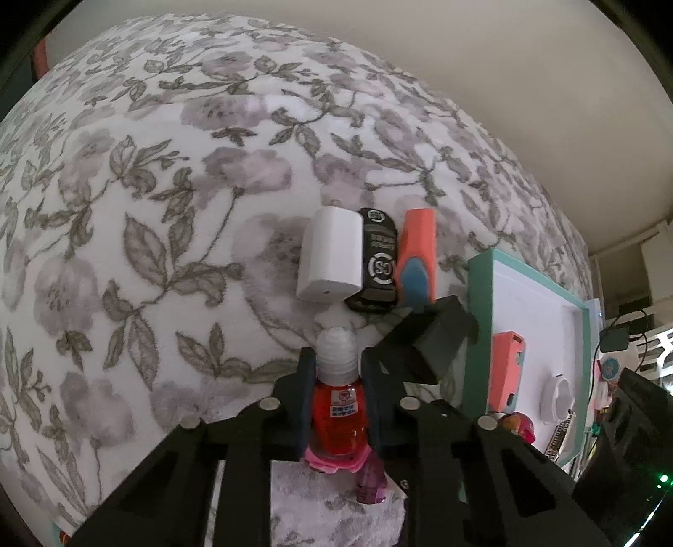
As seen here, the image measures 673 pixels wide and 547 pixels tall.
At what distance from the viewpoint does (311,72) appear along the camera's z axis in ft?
0.717

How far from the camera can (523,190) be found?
30.0 centimetres

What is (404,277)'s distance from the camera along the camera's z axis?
13.9 cm

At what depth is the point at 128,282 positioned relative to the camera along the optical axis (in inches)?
4.72

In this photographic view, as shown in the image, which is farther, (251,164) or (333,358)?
(251,164)

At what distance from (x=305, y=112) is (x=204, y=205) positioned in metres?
0.129

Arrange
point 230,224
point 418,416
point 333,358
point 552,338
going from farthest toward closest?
point 552,338, point 230,224, point 333,358, point 418,416

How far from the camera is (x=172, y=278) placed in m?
0.131

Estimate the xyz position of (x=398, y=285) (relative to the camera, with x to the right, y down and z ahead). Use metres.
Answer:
(0.036, -0.002, 0.144)

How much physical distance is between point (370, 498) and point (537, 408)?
22.2 centimetres

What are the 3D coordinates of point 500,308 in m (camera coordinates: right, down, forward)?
(0.157, 0.018, 0.209)

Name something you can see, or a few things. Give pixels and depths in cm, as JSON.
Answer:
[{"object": "upright coral case", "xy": [416, 257], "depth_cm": 13.7}, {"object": "black adapter", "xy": [437, 341], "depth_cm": 13.2}]

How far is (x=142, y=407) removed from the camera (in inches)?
4.18

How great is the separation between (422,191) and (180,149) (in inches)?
8.16

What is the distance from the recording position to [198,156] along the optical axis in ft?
0.503

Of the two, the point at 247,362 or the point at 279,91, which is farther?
the point at 279,91

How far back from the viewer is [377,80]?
0.251 metres

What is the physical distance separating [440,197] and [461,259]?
0.205 ft
